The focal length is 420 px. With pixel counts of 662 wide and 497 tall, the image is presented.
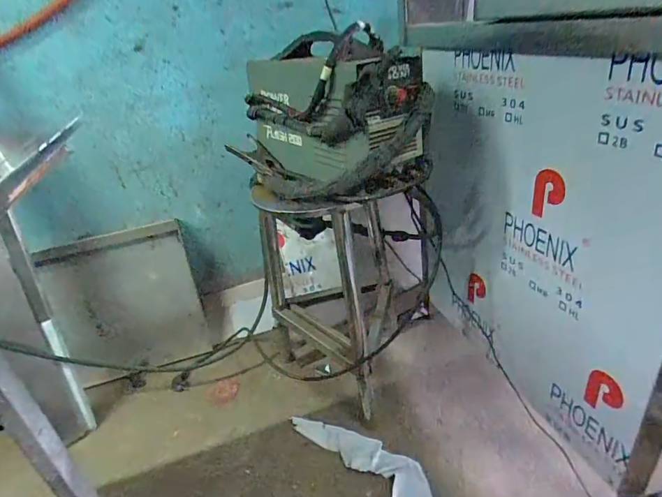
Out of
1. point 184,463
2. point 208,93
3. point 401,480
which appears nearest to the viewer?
point 401,480

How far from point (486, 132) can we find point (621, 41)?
27.2cm

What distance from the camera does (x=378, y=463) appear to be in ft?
3.046

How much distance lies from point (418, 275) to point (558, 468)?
0.551 m

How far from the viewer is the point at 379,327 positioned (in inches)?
50.00

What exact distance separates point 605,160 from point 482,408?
0.680 m

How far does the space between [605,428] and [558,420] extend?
0.372 ft

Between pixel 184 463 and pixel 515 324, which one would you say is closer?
pixel 515 324

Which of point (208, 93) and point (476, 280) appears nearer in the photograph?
point (476, 280)

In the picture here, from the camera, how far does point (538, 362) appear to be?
2.828 feet

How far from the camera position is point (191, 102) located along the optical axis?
1200mm

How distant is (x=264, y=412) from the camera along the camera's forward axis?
1143mm

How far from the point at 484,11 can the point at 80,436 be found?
134.3cm

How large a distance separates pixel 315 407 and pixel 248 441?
0.192 meters

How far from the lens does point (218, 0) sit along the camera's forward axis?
3.665 ft

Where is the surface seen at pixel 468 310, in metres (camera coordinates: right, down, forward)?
(0.353, 0.159, 1.076)

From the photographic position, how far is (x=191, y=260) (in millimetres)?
1349

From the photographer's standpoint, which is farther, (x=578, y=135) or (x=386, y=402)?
(x=386, y=402)

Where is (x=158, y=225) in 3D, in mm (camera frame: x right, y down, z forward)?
(-517, -70, 1256)

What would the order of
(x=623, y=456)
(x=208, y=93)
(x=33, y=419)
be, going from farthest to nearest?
(x=208, y=93) > (x=623, y=456) > (x=33, y=419)

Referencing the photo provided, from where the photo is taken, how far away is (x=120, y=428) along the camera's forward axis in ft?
3.679

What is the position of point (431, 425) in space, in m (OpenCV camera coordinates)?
(0.245, 0.434, 1.024)

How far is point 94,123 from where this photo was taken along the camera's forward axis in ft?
3.693
